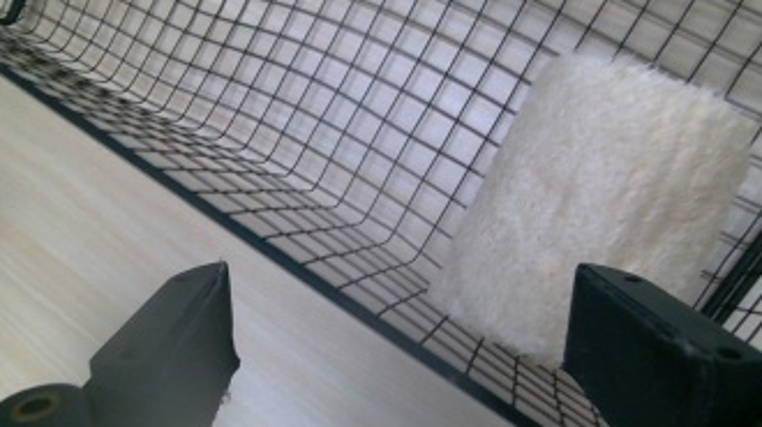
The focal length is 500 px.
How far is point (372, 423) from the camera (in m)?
0.207
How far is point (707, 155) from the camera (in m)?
0.116
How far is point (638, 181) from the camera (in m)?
0.118
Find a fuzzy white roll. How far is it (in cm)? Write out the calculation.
Pixel: (606, 204)
Edge pixels: (527, 361), (669, 78)
Size in pixels = √((669 - 527)² + (361 - 78)²) = 317 px
Actual size ≈ 7.5 cm
Depth = focal length × actual size / size in pixels = 500 × 7.5 / 317 = 11.8 cm
